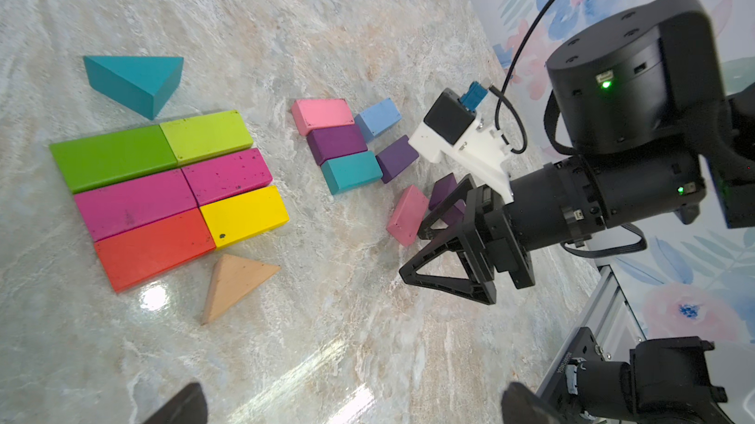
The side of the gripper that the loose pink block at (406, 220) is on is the right.
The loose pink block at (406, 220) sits thirteen inches from the camera.
